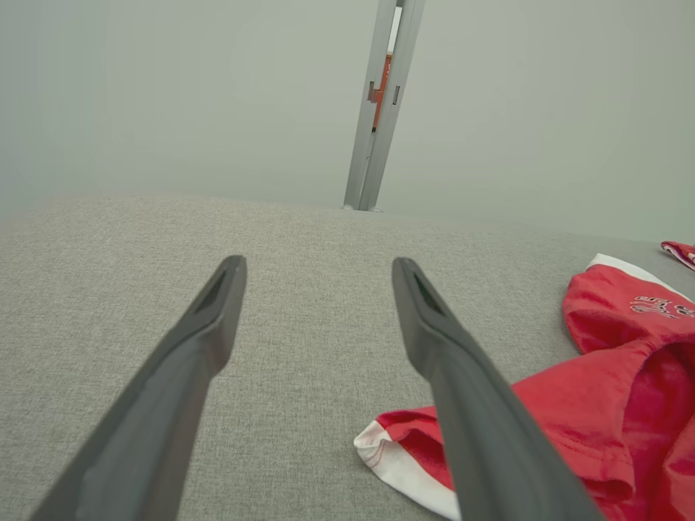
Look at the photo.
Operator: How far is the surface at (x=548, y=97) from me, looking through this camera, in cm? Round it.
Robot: Roughly 75 centimetres.
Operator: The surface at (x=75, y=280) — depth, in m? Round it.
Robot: Roughly 0.26 metres.
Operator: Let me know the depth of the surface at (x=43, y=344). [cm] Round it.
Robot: Roughly 21 centimetres.
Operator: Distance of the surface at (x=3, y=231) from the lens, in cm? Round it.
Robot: Roughly 32 centimetres.
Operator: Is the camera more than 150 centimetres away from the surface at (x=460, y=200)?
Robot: No.
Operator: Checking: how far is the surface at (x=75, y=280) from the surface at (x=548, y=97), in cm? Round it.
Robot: Roughly 87 centimetres.
